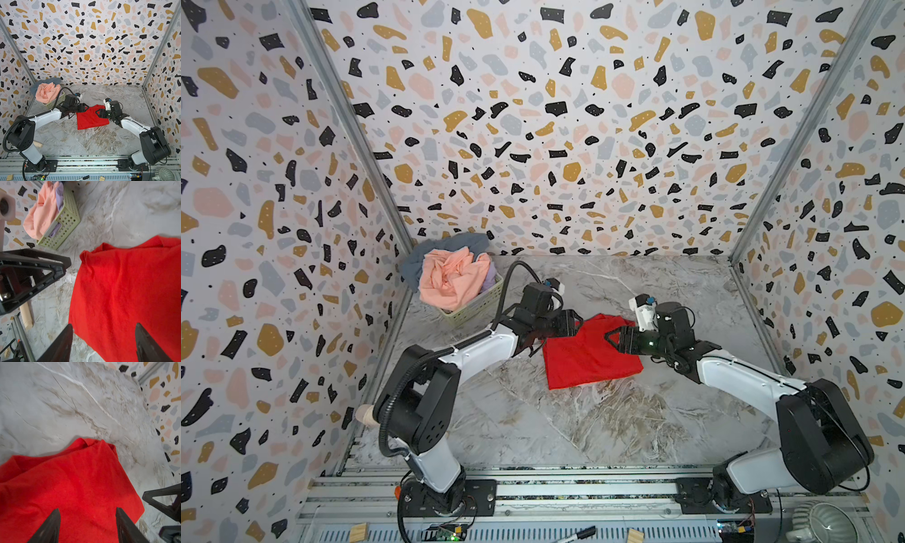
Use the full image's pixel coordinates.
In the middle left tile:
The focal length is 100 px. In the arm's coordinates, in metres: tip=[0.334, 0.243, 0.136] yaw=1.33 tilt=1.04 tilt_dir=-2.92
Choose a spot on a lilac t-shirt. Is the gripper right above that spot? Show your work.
Lilac t-shirt: at (59, 201)
Going straight down, the gripper lands at: (143, 323)
Error right in the image: about -0.203 m
Error up in the image: about 0.365 m
Image right, in the arm's axes = (cos(yaw), sin(yaw)) = (cos(1.33), sin(1.33)) = (0.238, 0.971)
Image up, in the arm's axes = (-sin(yaw), cos(yaw)) = (-0.971, 0.238)
Move = error right * image right + error up * image up = -0.203 * (0.238, 0.971) + 0.365 * (-0.971, 0.238) = (-0.403, -0.110) m
Goal = tip + move = (0.334, 0.243) + (-0.403, -0.110) = (-0.069, 0.133) m
Length of the move = sqrt((-0.403)^2 + (-0.110)^2) = 0.418 m
Lined up (within 0.02 m)? 0.418 >= 0.02, so no
